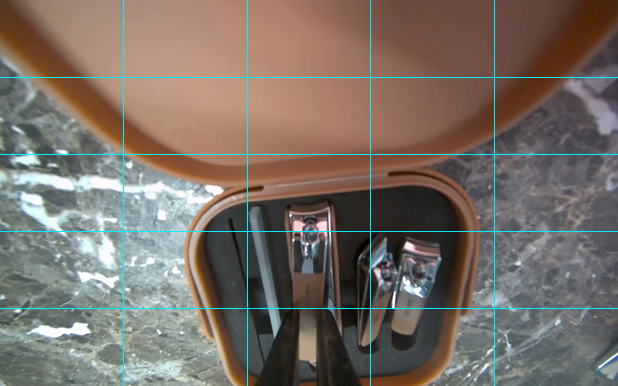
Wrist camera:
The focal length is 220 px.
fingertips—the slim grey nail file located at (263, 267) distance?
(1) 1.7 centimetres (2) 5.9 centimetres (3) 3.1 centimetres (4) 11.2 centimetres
(3)
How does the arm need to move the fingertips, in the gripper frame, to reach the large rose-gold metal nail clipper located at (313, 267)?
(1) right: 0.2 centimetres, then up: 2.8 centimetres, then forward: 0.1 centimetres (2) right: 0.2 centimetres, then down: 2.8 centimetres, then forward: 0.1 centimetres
(1)
